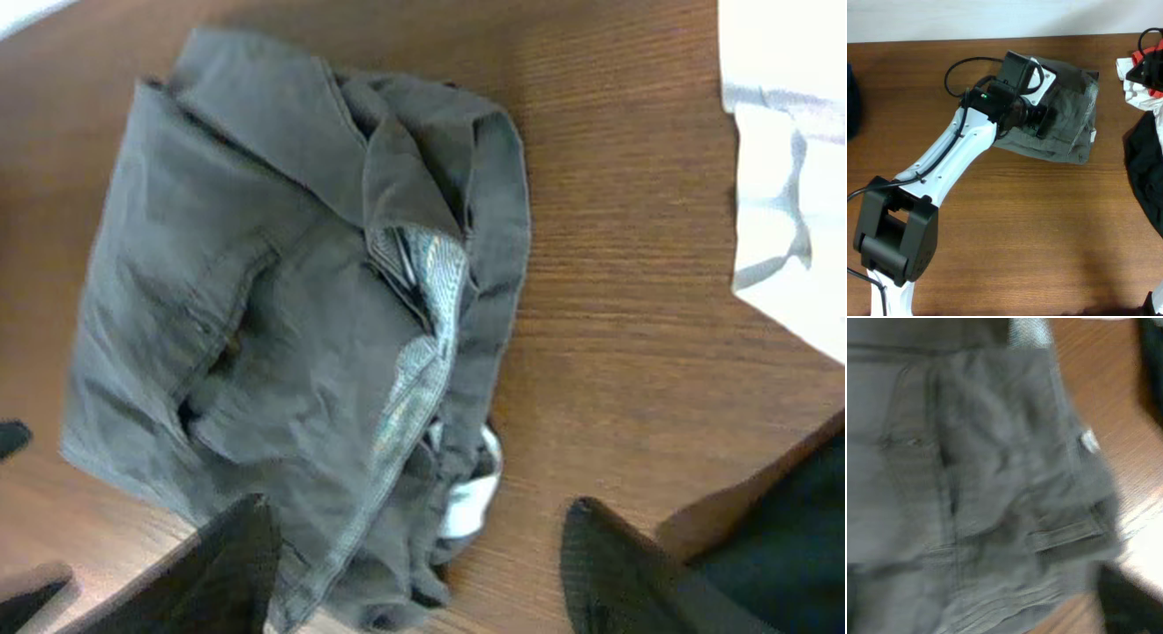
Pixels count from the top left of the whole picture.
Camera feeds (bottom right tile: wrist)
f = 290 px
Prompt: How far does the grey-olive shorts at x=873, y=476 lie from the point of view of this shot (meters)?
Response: 0.218 m

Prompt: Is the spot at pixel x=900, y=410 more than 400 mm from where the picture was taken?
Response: No

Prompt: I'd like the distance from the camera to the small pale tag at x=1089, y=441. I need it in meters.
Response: 0.266 m

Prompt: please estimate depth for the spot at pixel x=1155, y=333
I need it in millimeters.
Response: 299 mm

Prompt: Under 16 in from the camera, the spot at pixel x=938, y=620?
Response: Yes

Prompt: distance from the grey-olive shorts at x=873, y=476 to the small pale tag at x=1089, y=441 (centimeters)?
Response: 18.9 cm

